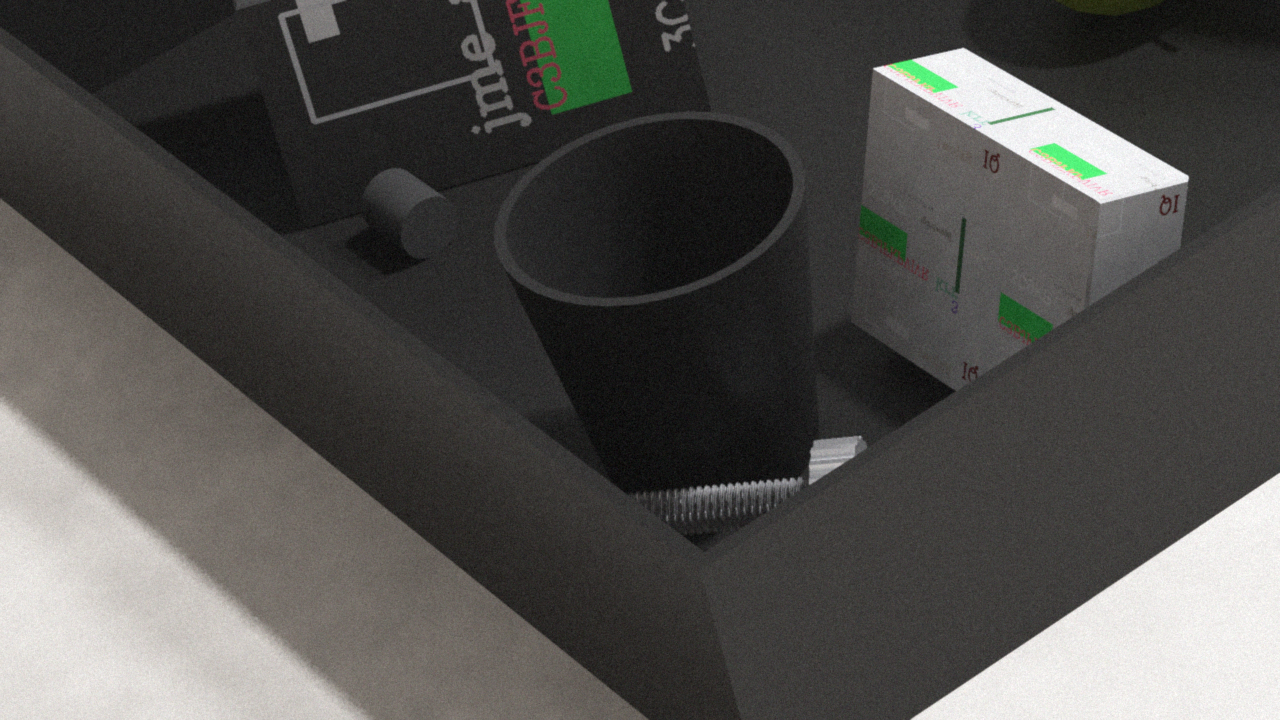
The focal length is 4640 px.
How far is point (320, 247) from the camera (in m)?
1.27
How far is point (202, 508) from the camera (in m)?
1.20
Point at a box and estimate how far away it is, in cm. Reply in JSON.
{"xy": [995, 214], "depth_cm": 111.7}
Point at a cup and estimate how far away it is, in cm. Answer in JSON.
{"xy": [690, 347], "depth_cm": 110.0}
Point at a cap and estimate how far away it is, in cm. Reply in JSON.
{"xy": [409, 213], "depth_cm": 124.5}
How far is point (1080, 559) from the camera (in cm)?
108.5
